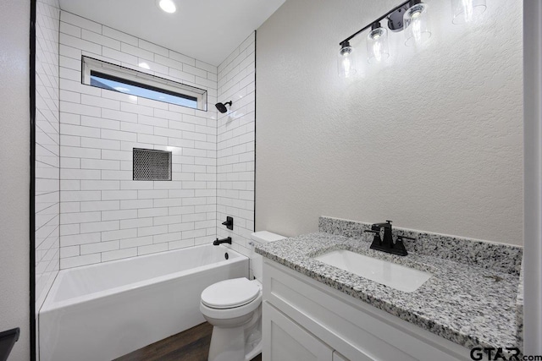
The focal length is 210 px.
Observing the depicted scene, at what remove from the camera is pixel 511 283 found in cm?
70

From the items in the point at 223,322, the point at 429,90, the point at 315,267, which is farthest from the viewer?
the point at 223,322

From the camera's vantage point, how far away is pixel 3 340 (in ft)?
2.61

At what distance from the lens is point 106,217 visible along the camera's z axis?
2125 millimetres

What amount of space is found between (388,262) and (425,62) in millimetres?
983

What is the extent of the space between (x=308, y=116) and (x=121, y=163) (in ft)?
6.35

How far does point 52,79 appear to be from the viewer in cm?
169

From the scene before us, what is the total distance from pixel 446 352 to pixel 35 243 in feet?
6.27

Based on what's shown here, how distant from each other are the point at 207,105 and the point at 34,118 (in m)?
1.74

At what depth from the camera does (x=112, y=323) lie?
61.1 inches

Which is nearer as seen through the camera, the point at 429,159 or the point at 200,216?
the point at 429,159

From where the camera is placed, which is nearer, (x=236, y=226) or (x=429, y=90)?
(x=429, y=90)

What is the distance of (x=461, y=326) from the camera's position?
19.6 inches

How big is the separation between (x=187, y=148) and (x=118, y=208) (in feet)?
3.13

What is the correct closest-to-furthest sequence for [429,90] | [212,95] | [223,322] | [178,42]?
[429,90]
[223,322]
[178,42]
[212,95]

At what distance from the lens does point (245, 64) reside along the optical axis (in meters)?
2.31

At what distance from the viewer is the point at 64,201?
1.94 metres

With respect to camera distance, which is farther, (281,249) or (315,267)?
(281,249)

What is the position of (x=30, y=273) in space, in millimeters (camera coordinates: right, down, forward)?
(-1319, 512, 1178)

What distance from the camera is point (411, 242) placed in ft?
3.51

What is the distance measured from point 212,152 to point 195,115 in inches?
19.4

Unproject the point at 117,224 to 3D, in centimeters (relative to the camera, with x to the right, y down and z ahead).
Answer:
(-156, 45, 218)

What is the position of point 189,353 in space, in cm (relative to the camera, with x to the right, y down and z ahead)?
(-61, 130, 160)
